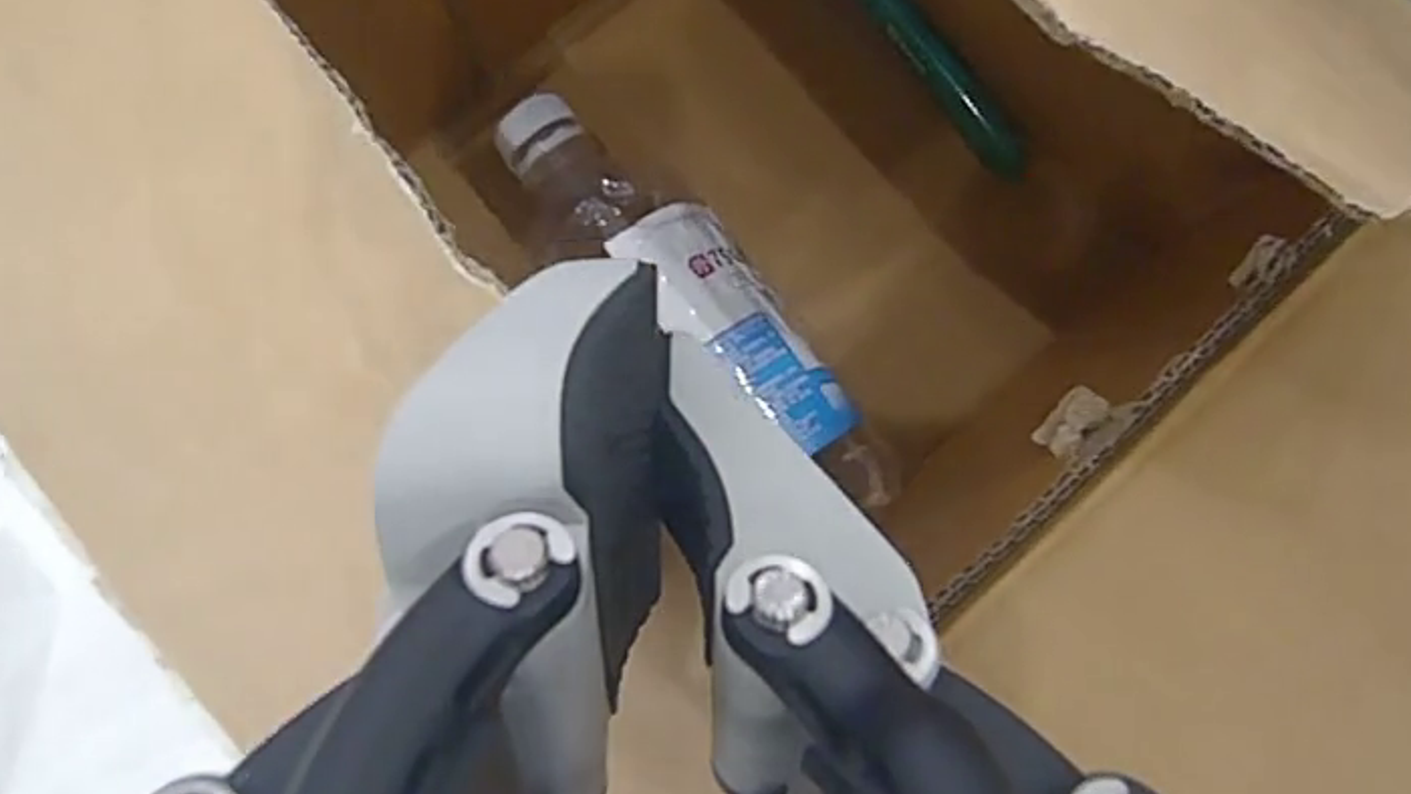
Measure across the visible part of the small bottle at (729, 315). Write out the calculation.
Real span ≈ 15.7 cm
Edges: (495, 132), (859, 416)
Span in the image = sqrt((859 - 495)^2 + (416 - 132)^2) = 462 px
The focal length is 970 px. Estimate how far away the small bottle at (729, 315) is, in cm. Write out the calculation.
Depth = focal length * real span / span in the image = 970 * 15.7 / 462 = 33.0 cm
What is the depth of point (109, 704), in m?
0.342
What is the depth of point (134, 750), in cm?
33.9
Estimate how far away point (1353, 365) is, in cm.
19.3
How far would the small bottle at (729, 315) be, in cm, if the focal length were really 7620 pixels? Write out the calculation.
Depth = focal length * real span / span in the image = 7620 * 15.7 / 462 = 258.9 cm
